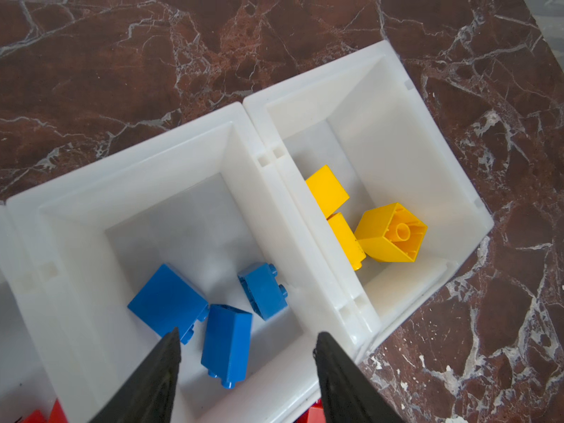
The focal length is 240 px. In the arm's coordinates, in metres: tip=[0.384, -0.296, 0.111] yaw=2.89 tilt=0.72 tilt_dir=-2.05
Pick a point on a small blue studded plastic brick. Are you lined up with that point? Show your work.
Small blue studded plastic brick: at (266, 294)
Where the gripper would land, going straight down: (226, 316)
Error right in the image ≈ 0.028 m
Error up in the image ≈ 0.013 m
Image right, in the arm's axes = (cos(yaw), sin(yaw)) = (cos(2.89), sin(2.89)) = (-0.969, 0.249)
Image up, in the arm's axes = (-sin(yaw), cos(yaw)) = (-0.249, -0.969)
Move = error right * image right + error up * image up = 0.028 * (-0.969, 0.249) + 0.013 * (-0.249, -0.969) = (-0.030, -0.006) m
Goal = tip + move = (0.384, -0.296) + (-0.030, -0.006) = (0.354, -0.302) m
Distance to move = sqrt((-0.030)^2 + (-0.006)^2) = 0.031 m
Lined up (within 0.02 m)? 0.031 >= 0.02, so no
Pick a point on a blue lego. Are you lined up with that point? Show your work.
Blue lego: at (168, 304)
Where the gripper would land, going straight down: (226, 316)
Error right in the image ≈ -0.036 m
Error up in the image ≈ 0.008 m
Image right, in the arm's axes = (cos(yaw), sin(yaw)) = (cos(2.89), sin(2.89)) = (-0.969, 0.249)
Image up, in the arm's axes = (-sin(yaw), cos(yaw)) = (-0.249, -0.969)
Move = error right * image right + error up * image up = -0.036 * (-0.969, 0.249) + 0.008 * (-0.249, -0.969) = (0.033, -0.017) m
Goal = tip + move = (0.384, -0.296) + (0.033, -0.017) = (0.417, -0.313) m
Distance to move = sqrt(0.033^2 + (-0.017)^2) = 0.037 m
Lined up (within 0.02 m)? 0.037 >= 0.02, so no
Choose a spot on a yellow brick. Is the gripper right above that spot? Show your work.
Yellow brick: at (330, 194)
Where the gripper would land, going straight down: (226, 316)
Error right in the image ≈ 0.080 m
Error up in the image ≈ 0.082 m
Image right, in the arm's axes = (cos(yaw), sin(yaw)) = (cos(2.89), sin(2.89)) = (-0.969, 0.249)
Image up, in the arm's axes = (-sin(yaw), cos(yaw)) = (-0.249, -0.969)
Move = error right * image right + error up * image up = 0.080 * (-0.969, 0.249) + 0.082 * (-0.249, -0.969) = (-0.098, -0.060) m
Goal = tip + move = (0.384, -0.296) + (-0.098, -0.060) = (0.286, -0.356) m
Distance to move = sqrt((-0.098)^2 + (-0.060)^2) = 0.115 m
Lined up (within 0.02 m)? 0.115 >= 0.02, so no
